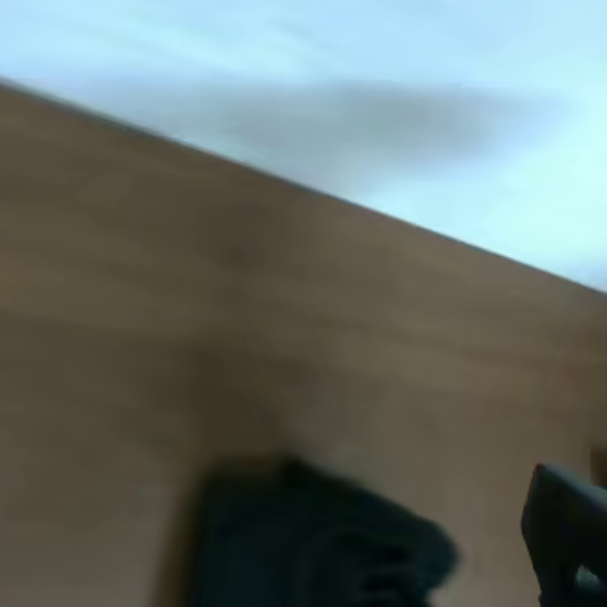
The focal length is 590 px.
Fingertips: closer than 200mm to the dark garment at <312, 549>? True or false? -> False
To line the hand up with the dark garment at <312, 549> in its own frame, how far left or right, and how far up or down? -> Right 48mm, down 274mm
